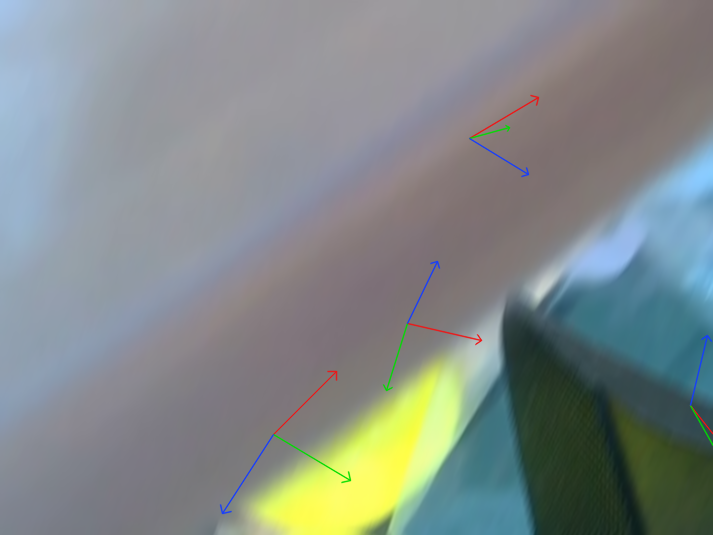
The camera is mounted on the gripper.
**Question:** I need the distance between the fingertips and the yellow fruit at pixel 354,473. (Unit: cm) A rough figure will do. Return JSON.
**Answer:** {"estimate_cm": 13}

